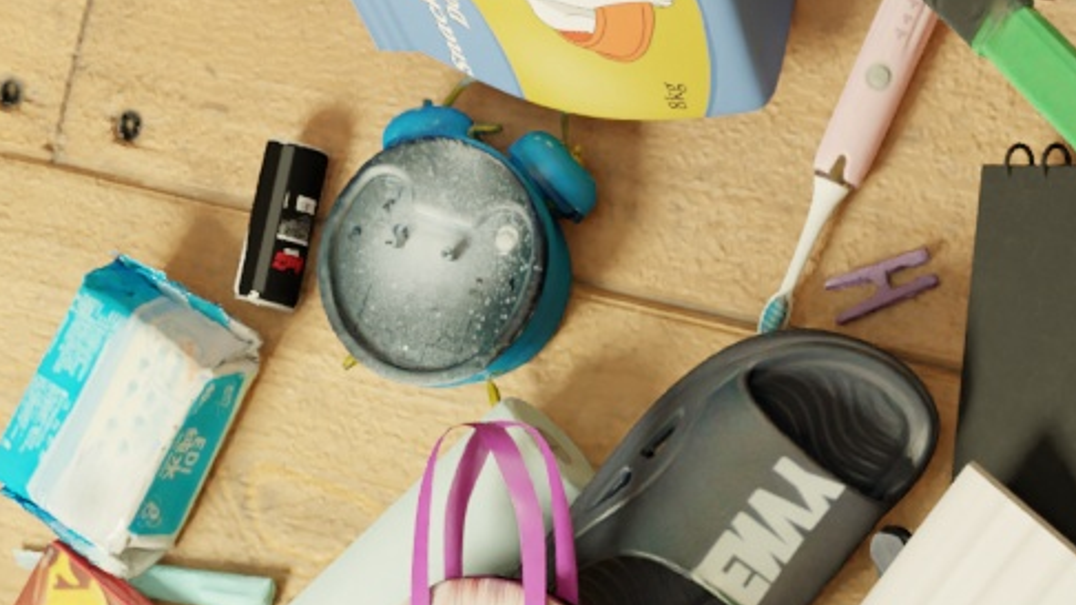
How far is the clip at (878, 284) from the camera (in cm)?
91.8
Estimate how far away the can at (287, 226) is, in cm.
100.5
